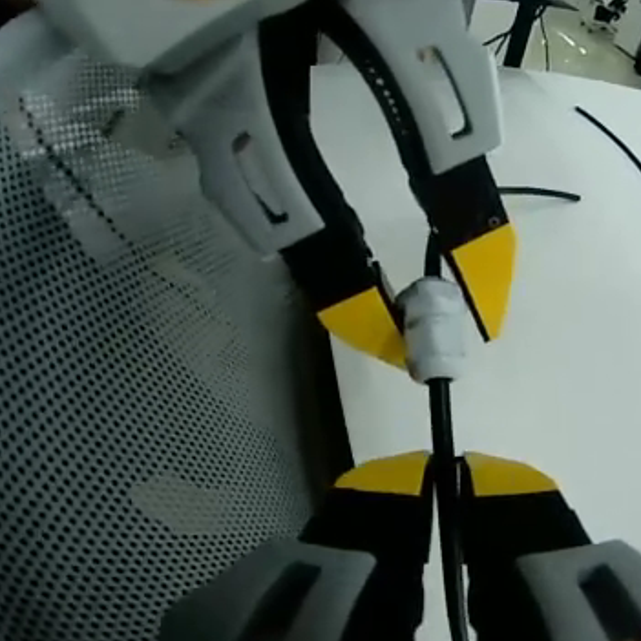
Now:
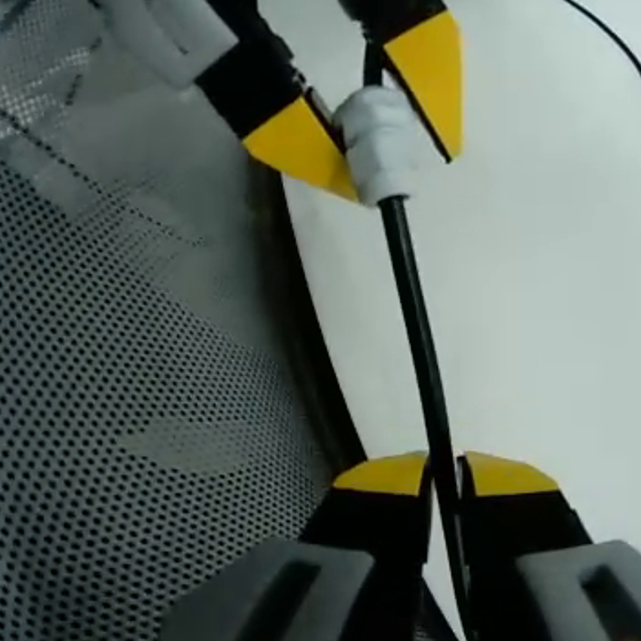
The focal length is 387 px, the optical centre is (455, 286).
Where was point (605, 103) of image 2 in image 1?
[625, 235]
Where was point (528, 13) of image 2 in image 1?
[562, 137]
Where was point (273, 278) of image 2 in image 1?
[306, 376]
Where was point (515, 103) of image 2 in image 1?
[543, 234]
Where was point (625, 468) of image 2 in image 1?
hidden
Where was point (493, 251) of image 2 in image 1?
[511, 378]
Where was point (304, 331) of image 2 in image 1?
[330, 430]
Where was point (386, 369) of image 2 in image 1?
hidden
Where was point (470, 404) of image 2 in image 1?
hidden
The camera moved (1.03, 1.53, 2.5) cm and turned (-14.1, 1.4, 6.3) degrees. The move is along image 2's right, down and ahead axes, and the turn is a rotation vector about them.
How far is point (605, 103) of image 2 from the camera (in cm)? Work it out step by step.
In image 1: (625, 235)
Lens distortion: too large to triangulate
Depth by eye ≈ 30.4 cm
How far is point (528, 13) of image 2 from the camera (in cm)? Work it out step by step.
In image 1: (562, 137)
Lens distortion: too large to triangulate
Depth by eye ≈ 34.8 cm
